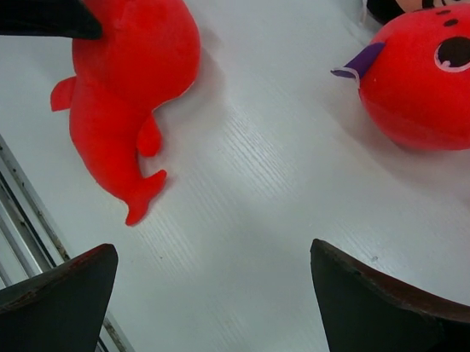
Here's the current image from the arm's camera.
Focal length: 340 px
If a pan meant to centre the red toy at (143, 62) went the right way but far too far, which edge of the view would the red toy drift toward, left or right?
right
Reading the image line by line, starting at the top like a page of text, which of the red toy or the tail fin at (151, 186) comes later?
the tail fin
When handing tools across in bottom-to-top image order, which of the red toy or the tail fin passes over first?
the tail fin
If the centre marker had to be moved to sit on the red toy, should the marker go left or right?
left
